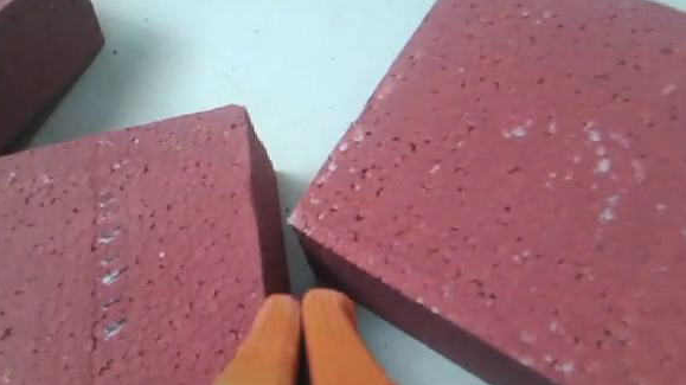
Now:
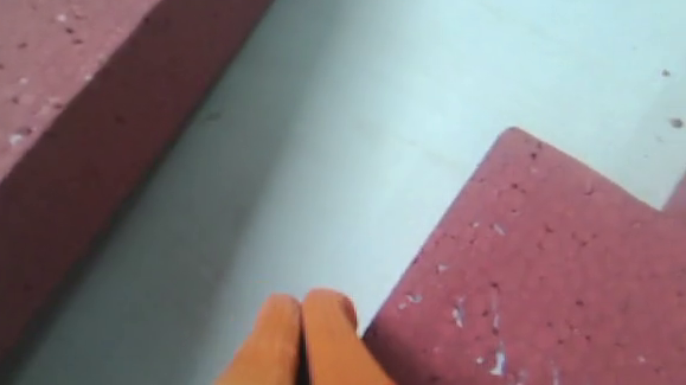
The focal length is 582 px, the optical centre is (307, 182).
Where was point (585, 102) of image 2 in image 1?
[292, 154]
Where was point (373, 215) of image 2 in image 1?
hidden
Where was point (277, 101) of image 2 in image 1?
hidden
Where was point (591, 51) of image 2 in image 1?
[300, 117]
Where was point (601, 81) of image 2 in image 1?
[304, 138]
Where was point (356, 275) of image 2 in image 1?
hidden
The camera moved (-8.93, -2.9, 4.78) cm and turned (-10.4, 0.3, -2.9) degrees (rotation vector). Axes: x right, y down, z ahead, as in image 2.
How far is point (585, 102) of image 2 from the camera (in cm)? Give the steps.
Same point in image 1: (292, 154)
Lens distortion: small
Corrected for the turn = (292, 154) rotated by (10.4, -0.3, 2.9) degrees = (293, 45)
Shift in x = 293 − 585 = -292 px
Pixels from centre = 293 − 307 = -14 px
Depth = (focal length × move right − pixels from centre × move ahead) / shift = (582 × (-8.93) − (-14) × 4.78) / (-292) = (-5197.26 − (-66.92)) / (-292) = -5130.34 / (-292) = 17.6 cm
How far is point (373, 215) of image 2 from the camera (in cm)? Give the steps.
Same point in image 1: hidden, so can't triangulate
Depth ≈ 17.6 cm
